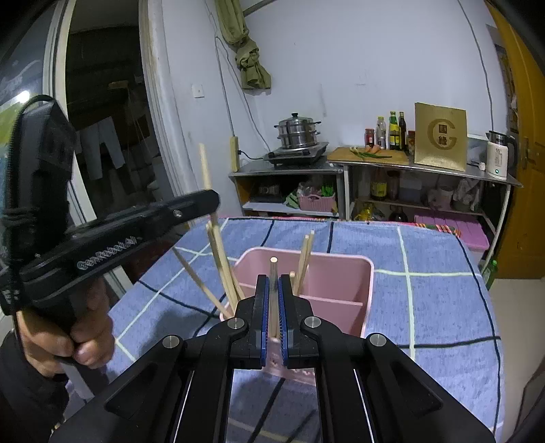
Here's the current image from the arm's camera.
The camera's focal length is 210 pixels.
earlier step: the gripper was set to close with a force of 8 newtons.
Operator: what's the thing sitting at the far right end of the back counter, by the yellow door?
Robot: it's a white kettle with a dark handle.
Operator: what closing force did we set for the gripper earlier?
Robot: 8 newtons
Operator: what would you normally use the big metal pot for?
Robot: it's normally used for cooking or steaming food.
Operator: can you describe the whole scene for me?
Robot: a black gripper reaches over a table with a blue checked cloth, where a pink holder has some long wooden utensils in it. a person's hand is on the left, holding the black device. behind the table there's a kitchen counter with a metal pot, some bottles, a paper bag and a kettle.
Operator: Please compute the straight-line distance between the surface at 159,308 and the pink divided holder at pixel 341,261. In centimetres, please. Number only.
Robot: 36.5
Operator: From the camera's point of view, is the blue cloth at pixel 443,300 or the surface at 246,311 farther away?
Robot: blue cloth at pixel 443,300
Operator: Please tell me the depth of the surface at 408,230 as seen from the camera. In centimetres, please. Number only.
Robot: 42.4
